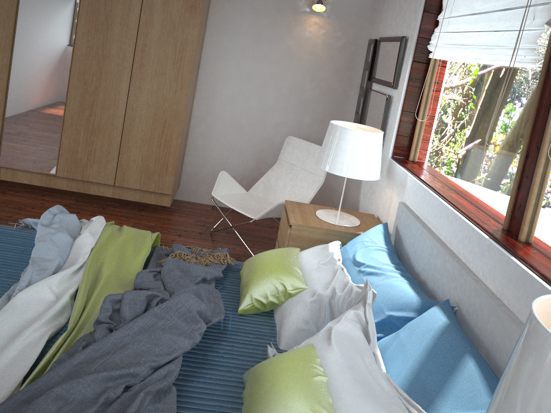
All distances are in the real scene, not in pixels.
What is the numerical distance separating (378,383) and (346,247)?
1.17m

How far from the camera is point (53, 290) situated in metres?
2.17

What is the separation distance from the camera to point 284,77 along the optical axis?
4347mm

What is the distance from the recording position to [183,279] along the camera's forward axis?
2315 mm

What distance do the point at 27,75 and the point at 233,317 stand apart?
255 cm

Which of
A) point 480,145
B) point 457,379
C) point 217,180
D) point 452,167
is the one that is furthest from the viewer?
point 217,180

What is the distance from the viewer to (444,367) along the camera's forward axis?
183 cm

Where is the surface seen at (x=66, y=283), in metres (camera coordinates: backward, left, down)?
(-2.27, 0.89, 0.32)

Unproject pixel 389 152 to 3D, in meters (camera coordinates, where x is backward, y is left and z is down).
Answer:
(-3.40, -0.76, -0.35)

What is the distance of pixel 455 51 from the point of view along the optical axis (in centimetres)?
274

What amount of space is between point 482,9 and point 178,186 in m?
2.88

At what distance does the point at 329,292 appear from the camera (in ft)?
7.42

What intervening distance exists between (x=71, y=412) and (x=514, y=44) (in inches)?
82.6

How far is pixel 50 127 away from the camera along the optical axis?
381 cm

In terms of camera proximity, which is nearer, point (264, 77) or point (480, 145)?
point (480, 145)

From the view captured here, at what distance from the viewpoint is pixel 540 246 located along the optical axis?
6.40 ft

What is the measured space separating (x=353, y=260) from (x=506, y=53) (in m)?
1.23

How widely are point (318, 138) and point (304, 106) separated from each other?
320 mm

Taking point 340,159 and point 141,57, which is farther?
point 141,57

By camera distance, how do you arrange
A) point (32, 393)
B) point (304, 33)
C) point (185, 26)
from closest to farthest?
point (32, 393), point (185, 26), point (304, 33)

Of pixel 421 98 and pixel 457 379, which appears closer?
pixel 457 379

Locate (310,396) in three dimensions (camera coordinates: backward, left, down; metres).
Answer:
(-1.61, -0.10, 0.54)

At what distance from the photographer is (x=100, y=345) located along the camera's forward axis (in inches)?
69.0
